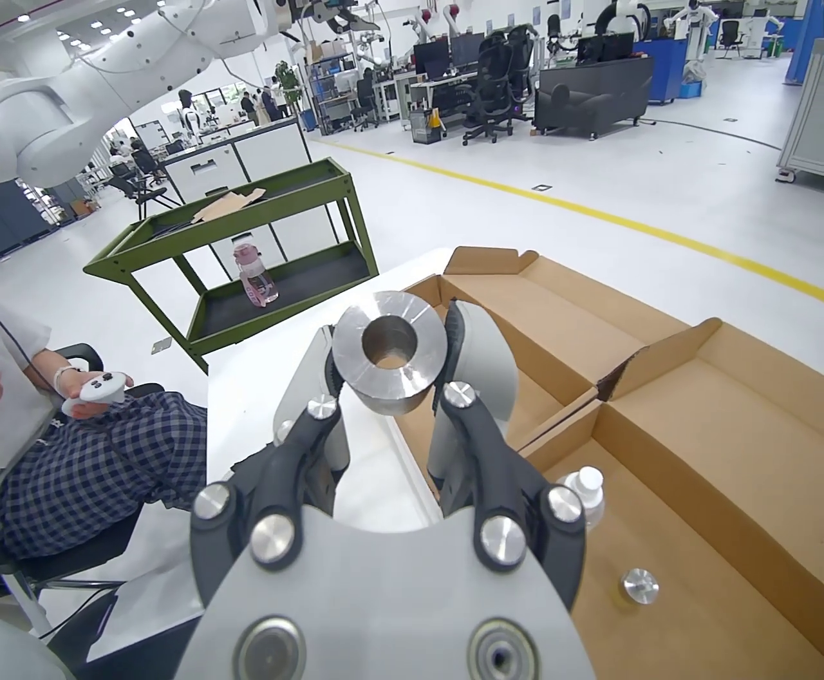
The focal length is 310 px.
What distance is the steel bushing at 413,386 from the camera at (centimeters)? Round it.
10 centimeters.
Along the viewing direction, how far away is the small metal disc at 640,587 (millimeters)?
215 millimeters.
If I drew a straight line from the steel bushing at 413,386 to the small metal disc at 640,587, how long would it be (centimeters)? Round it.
29 centimeters.
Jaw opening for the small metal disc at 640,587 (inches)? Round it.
1 inch.
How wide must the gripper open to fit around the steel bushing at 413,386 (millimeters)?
39 millimeters.
